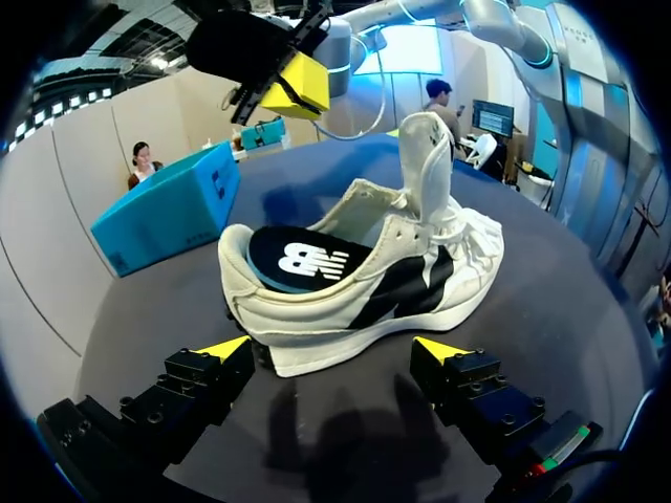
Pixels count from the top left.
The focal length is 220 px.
Query: How far does the camera sit from the point at [490, 109]? [inches] Tell me briefly.
Result: 60.7 inches from the camera.
Query: Depth of the point at [212, 250] minus depth of the point at [391, 254]? [inches] Answer in a sentence.
Result: My estimate is 8.1 inches.
Query: Say the depth of the point at [242, 299]. [inches] Answer in a sentence.
Result: I'd estimate 5.1 inches.
